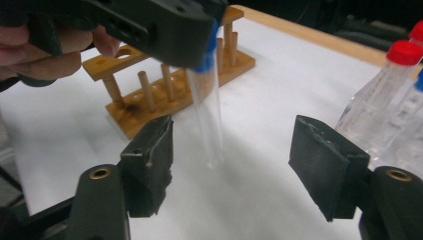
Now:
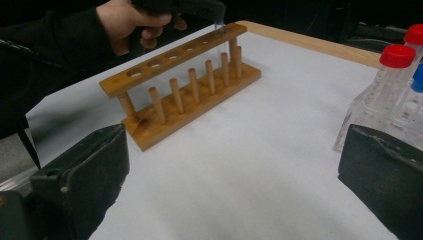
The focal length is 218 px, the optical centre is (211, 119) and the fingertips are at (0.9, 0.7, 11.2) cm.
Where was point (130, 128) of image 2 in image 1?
[116, 114]
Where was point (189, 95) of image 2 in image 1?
[180, 81]
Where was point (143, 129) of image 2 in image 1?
[130, 116]
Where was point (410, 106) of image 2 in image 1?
[409, 105]
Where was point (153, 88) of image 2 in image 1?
[142, 72]
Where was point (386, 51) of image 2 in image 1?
[394, 47]
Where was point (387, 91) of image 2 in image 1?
[388, 89]
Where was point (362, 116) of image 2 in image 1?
[360, 112]
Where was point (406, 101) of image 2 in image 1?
[406, 100]
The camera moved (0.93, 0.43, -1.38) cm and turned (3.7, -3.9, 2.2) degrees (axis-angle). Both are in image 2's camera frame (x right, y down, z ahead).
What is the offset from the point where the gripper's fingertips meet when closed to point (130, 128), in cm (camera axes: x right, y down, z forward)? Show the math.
Same point in image 1: (116, 114)
Lens distortion: small
Without the rotation = (116, 114) rotated by (-3.7, 3.9, -2.2) degrees = (133, 131)
Disparity in x = 133 − 130 = 3 px, too small to triangulate
Depth ≈ 30.9 cm
Right of the camera = (x − centre x) × depth / focal length = (130 − 211) × 30.9 / 218 = -11.5 cm
Down from the camera = (y − centre y) × depth / focal length = (128 − 119) × 30.9 / 218 = 1.3 cm
Offset = (right, down, depth) − fingertips = (-11.5, 1.3, 30.9) − (0.9, 0.7, 11.2) = (-12.4, 0.6, 19.7) cm
Would the fingertips close on that exact spot? no
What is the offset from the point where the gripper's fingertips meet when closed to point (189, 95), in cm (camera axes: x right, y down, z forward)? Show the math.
Same point in image 1: (180, 81)
Lens distortion: small
Without the rotation = (180, 81) rotated by (-3.7, 3.9, -2.2) degrees = (194, 97)
Disparity in x = 194 − 189 = 5 px, too small to triangulate
Depth ≈ 35.0 cm
Right of the camera = (x − centre x) × depth / focal length = (189 − 211) × 35.0 / 218 = -3.5 cm
Down from the camera = (y − centre y) × depth / focal length = (95 − 119) × 35.0 / 218 = -3.9 cm
Offset = (right, down, depth) − fingertips = (-3.5, -3.9, 35.0) − (0.9, 0.7, 11.2) = (-4.4, -4.6, 23.8) cm
Would the fingertips close on that exact spot? no
